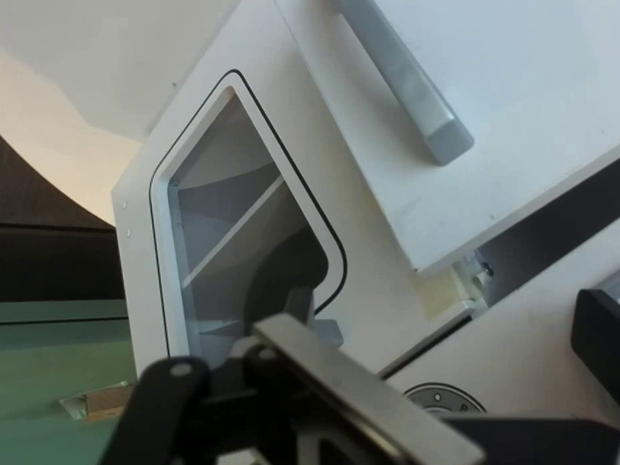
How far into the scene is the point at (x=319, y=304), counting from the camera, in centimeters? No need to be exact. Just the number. 26
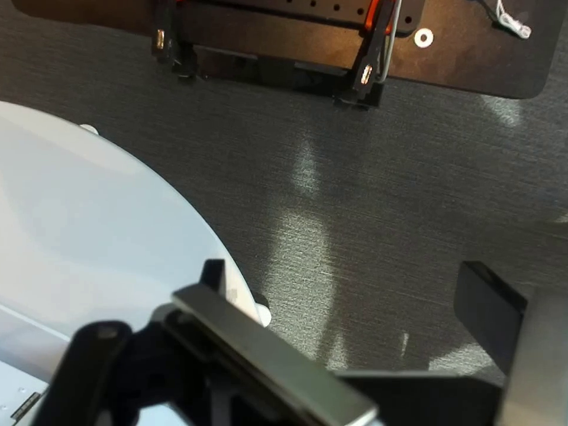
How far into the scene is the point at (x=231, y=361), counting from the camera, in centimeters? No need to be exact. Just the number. 9
